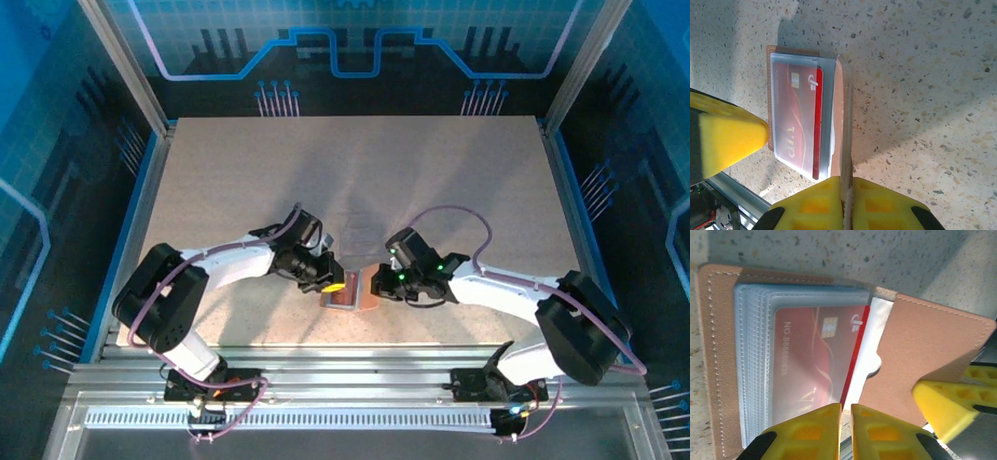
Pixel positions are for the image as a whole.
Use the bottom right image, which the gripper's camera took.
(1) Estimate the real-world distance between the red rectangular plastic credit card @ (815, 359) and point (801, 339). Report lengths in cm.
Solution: approximately 1.5 cm
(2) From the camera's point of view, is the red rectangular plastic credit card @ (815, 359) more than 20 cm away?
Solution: no
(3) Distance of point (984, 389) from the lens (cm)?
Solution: approximately 11.7 cm
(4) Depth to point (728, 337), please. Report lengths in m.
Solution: approximately 0.078 m
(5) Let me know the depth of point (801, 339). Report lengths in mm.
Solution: approximately 86 mm
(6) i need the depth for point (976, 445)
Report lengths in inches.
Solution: approximately 4.4 in
